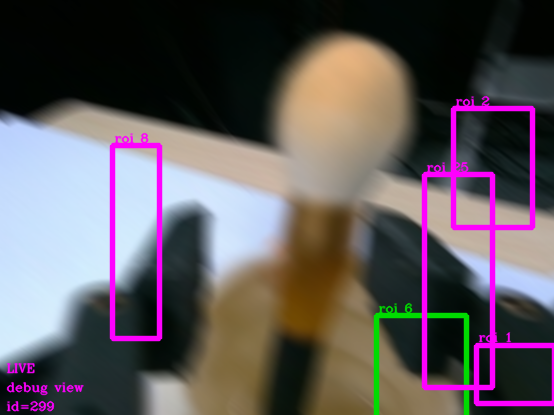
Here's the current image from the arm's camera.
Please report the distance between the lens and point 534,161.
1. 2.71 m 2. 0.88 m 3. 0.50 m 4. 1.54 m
4. 1.54 m
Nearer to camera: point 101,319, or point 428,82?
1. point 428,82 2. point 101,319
2. point 101,319
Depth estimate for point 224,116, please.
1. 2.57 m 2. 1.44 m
2. 1.44 m
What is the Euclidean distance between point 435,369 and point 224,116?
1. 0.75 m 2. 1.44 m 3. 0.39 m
2. 1.44 m
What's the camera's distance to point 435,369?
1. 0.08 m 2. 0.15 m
1. 0.08 m
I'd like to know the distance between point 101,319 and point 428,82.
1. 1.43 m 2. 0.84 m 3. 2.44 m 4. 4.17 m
1. 1.43 m
